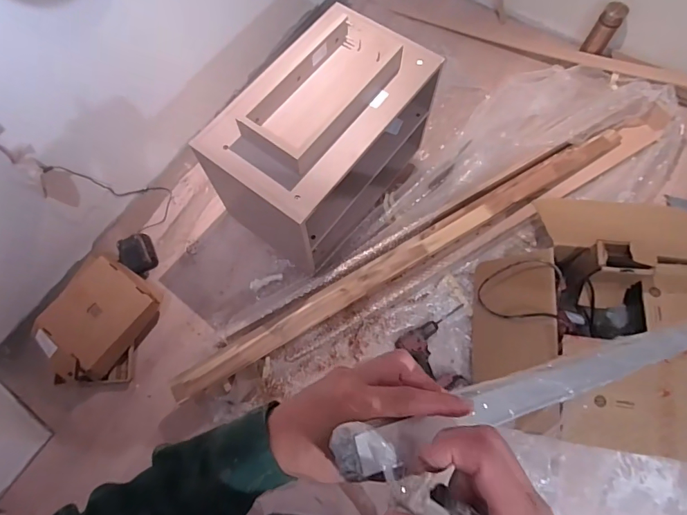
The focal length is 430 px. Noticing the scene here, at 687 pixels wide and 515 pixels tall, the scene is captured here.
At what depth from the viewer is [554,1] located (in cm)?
165.5

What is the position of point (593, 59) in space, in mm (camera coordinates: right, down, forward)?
(891, -710, 1549)

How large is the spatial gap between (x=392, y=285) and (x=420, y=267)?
110 millimetres

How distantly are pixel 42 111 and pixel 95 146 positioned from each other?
0.196m

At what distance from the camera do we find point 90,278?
48.05 inches

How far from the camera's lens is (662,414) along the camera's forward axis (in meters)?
1.056

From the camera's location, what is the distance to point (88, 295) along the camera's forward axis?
1.216 meters

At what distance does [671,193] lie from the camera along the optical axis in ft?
4.850

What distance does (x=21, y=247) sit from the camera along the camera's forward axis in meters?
1.264

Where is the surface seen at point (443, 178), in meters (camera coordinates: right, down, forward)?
(0.341, -0.275, 1.477)

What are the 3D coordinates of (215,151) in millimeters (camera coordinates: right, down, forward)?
(-325, -268, 1060)

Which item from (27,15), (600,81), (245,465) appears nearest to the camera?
(245,465)

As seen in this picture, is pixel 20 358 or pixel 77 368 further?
pixel 20 358

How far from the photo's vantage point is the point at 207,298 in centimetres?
139.4

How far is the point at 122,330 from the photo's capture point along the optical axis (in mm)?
1244

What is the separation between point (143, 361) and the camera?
1.335 m

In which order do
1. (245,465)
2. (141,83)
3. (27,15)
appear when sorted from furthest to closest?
(141,83)
(27,15)
(245,465)

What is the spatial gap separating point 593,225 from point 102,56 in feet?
4.826

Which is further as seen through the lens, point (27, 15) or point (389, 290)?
point (389, 290)

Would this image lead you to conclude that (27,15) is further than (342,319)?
No

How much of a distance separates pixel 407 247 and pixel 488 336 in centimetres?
34.8

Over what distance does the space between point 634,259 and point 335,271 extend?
0.802 metres

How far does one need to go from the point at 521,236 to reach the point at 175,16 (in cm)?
129.8
